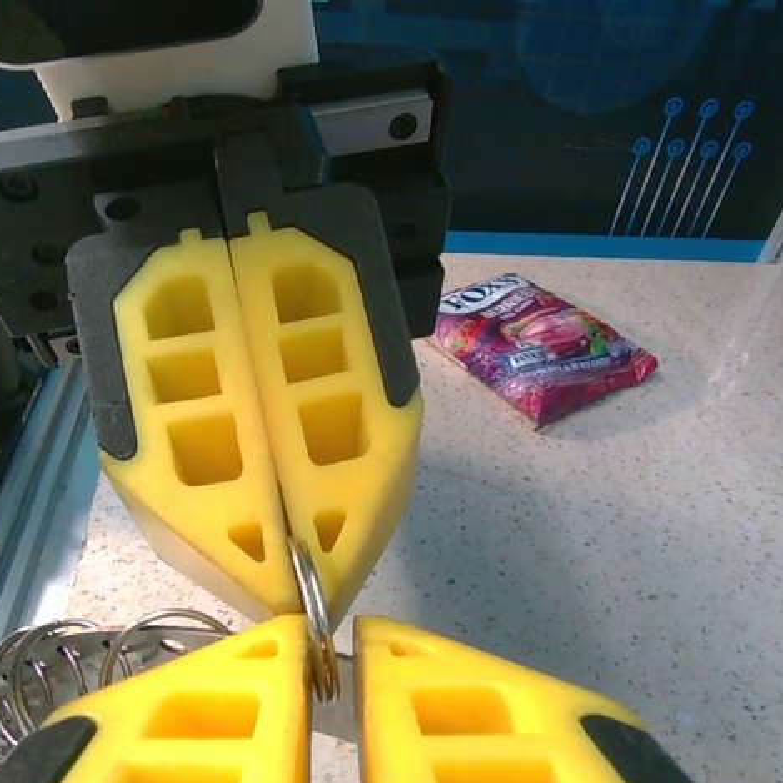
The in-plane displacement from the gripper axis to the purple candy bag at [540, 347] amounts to 5.9 inches to the right and 3.7 inches down.
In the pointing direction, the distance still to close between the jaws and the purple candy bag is 14.2 inches.
